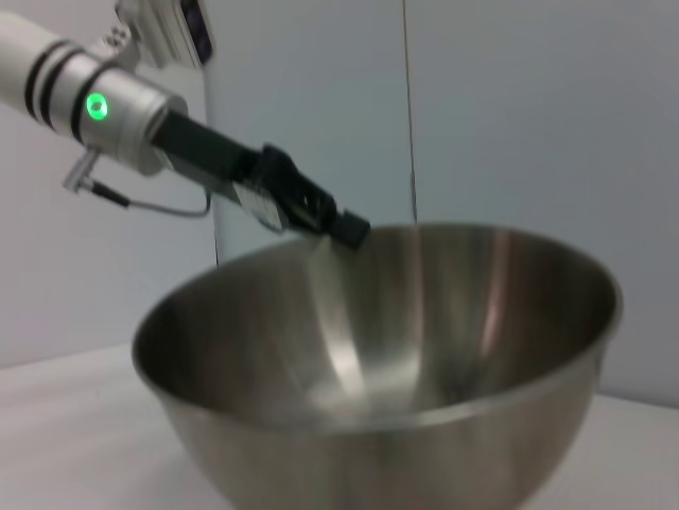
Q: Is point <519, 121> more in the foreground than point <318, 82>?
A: yes
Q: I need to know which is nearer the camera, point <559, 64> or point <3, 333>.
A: point <559, 64>
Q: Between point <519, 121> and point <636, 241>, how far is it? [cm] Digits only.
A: 14.7
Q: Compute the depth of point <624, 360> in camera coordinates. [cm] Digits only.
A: 54.3
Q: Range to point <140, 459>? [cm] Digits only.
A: 48.4
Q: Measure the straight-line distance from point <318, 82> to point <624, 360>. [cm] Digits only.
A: 45.7
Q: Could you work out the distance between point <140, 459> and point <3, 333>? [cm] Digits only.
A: 38.4
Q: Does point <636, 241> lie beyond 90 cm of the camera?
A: no
